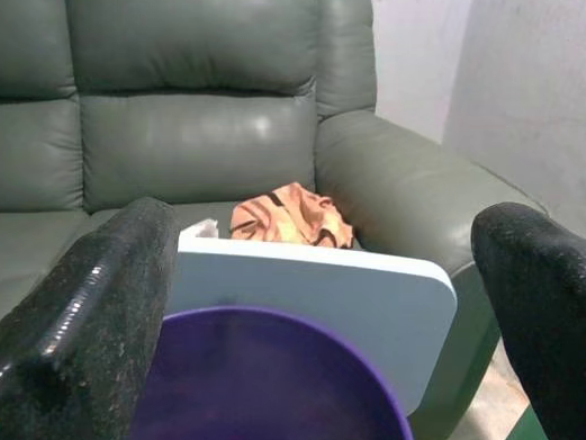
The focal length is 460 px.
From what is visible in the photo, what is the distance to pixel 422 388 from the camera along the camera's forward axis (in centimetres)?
52.0

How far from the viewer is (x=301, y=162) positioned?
1.058m

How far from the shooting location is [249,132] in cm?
101.7

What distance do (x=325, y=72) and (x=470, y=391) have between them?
29.44 inches

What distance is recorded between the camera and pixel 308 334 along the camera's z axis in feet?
1.472

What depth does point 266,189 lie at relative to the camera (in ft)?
3.413

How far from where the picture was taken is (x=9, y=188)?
94.6 centimetres

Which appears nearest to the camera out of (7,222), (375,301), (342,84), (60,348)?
(60,348)

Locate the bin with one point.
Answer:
(269, 405)

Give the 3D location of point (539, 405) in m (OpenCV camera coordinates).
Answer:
(0.042, 0.031, 0.079)

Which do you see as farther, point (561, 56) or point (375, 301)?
point (561, 56)

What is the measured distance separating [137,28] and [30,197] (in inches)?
16.61

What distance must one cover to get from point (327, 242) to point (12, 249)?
0.582m

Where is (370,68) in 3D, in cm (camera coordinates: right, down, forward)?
(19.5, -38.4, 113.7)

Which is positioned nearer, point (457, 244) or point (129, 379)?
point (129, 379)

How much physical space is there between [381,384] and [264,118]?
0.755 meters

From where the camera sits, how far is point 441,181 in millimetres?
823

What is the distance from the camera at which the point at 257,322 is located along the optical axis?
462mm
